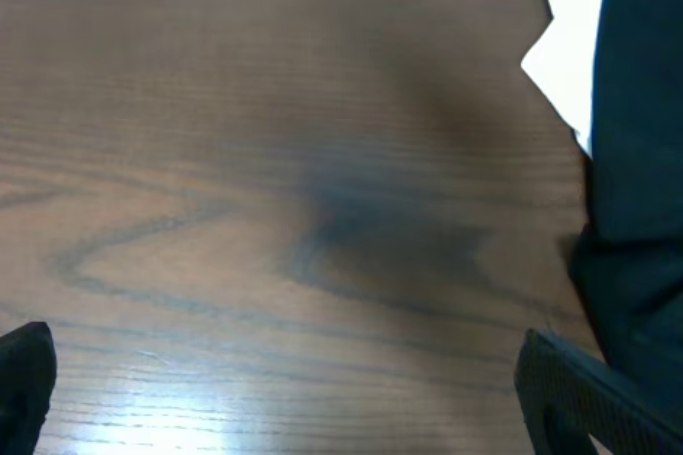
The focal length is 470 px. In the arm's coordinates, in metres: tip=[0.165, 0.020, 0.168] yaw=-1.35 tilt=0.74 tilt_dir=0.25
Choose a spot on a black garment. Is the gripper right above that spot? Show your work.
Black garment: pixel (660, 268)
Where the gripper would land: (292, 351)
Error right in the picture ≈ 0.188 m
Error up in the picture ≈ 0.041 m
Picture right, in the arm's axes = (cos(yaw), sin(yaw)) = (cos(-1.35), sin(-1.35)) = (0.219, -0.976)
Picture up, in the arm's axes = (-sin(yaw), cos(yaw)) = (0.976, 0.219)
Move = error right · picture right + error up · picture up = 0.188 · (0.219, -0.976) + 0.041 · (0.976, 0.219) = (0.081, -0.175) m
Goal = tip + move = (0.165, 0.020) + (0.081, -0.175) = (0.246, -0.155) m
Length of the move = √(0.081² + (-0.175)²) = 0.193 m
Lined up (within 0.02 m)? 0.193 ≥ 0.02, so no
